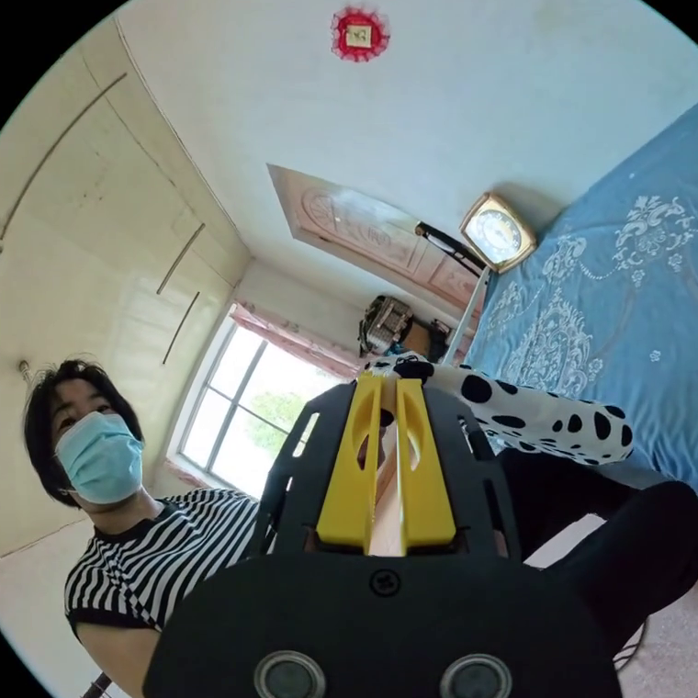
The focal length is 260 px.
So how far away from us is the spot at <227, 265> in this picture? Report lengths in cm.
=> 353.5 centimeters from the camera.
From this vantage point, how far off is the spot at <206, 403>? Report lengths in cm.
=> Approximately 400.1 centimeters.
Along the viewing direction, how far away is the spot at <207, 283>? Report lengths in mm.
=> 3295 millimeters or so.
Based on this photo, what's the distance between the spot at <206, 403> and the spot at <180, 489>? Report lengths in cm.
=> Roughly 148.6 centimeters.
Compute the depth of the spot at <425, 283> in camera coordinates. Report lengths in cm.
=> Depth: 248.2 centimeters.
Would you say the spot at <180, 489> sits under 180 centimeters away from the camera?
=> no
